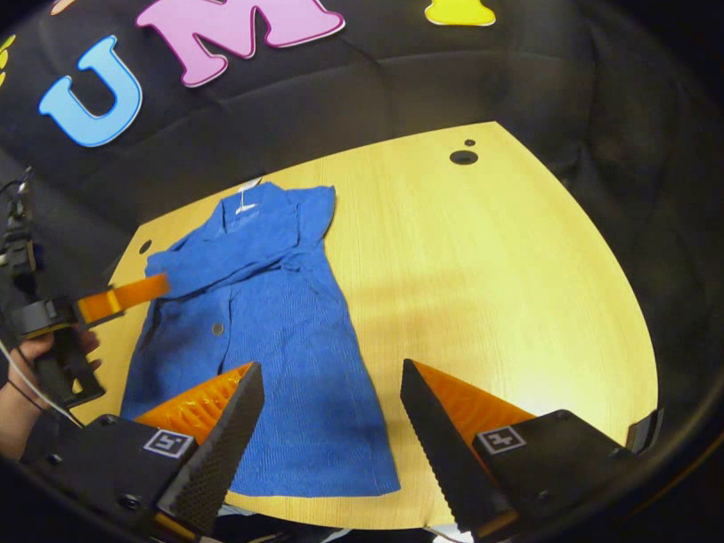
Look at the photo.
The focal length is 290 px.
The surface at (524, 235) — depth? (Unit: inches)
13.6 inches
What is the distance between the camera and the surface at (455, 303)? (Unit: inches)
12.6 inches
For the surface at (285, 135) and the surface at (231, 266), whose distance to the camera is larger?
the surface at (285, 135)
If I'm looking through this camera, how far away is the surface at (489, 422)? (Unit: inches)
3.4 inches
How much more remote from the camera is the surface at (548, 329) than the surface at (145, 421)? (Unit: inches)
7.7 inches
